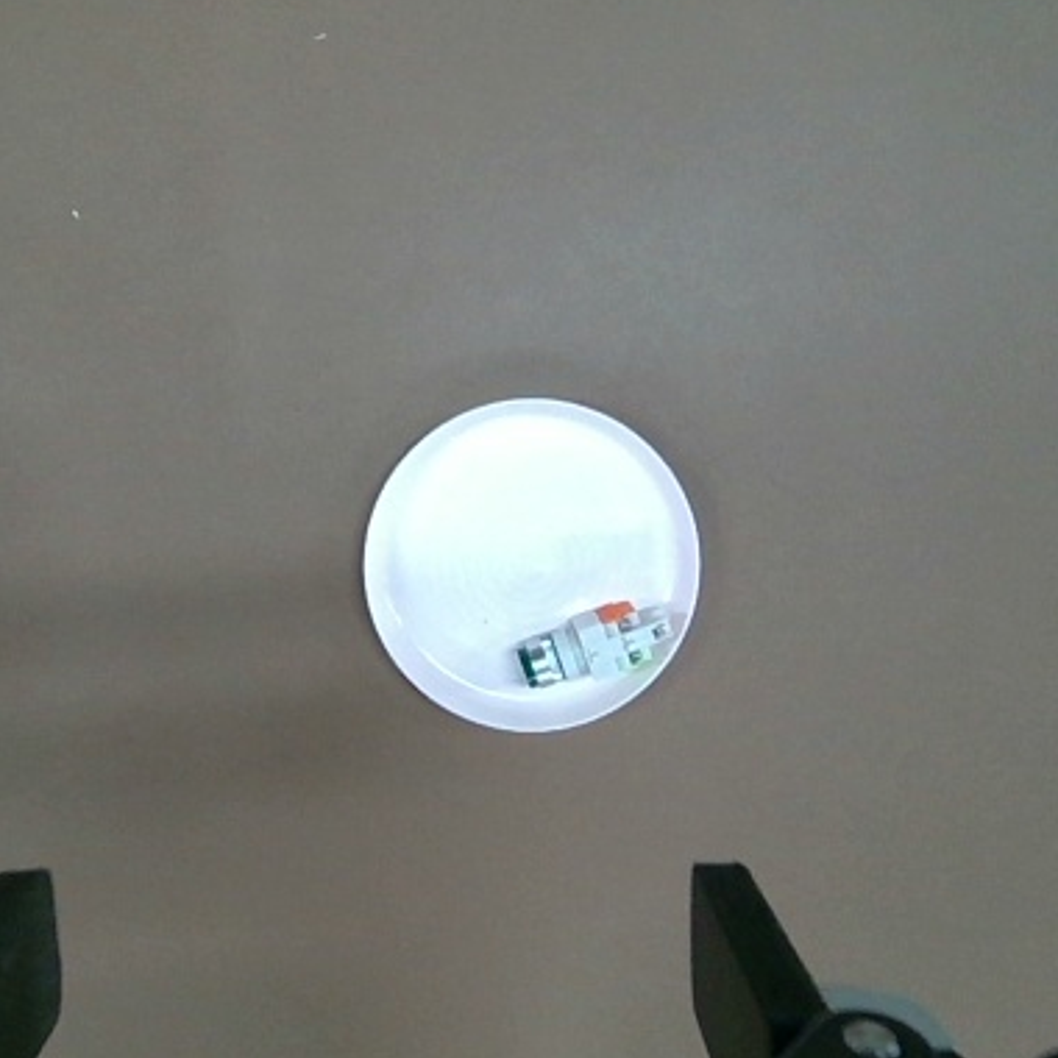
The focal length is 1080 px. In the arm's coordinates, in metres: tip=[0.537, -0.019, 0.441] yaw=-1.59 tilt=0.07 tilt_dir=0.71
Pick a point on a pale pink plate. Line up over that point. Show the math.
Pale pink plate: at (510, 516)
Spot straight below the gripper: (454, 547)
Error right in the picture ≈ 0.032 m
Error up in the picture ≈ 0.017 m
Picture right, in the arm's axes = (cos(yaw), sin(yaw)) = (cos(-1.59), sin(-1.59)) = (-0.019, -1.000)
Picture up, in the arm's axes = (-sin(yaw), cos(yaw)) = (1.000, -0.019)
Move = error right × picture right + error up × picture up = 0.032 × (-0.019, -1.000) + 0.017 × (1.000, -0.019) = (0.016, -0.032) m
Target = tip + move = (0.537, -0.019) + (0.016, -0.032) = (0.553, -0.051) m
Length of the move = √(0.016² + (-0.032)²) = 0.036 m
Lined up before moving (within 0.02 m)? 0.036 ≥ 0.02, so no
